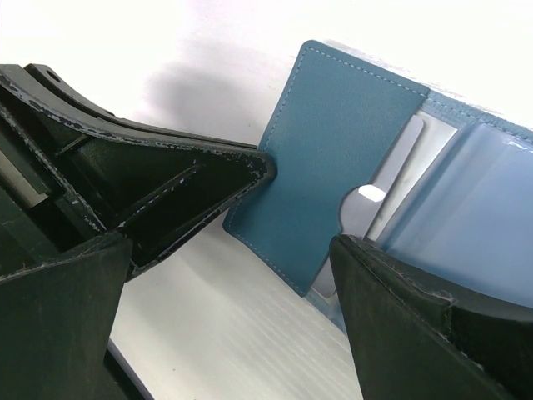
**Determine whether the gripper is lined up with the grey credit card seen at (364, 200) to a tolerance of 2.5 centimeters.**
No

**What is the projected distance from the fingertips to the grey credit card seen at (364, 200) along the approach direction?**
About 0.016 meters along the axis.

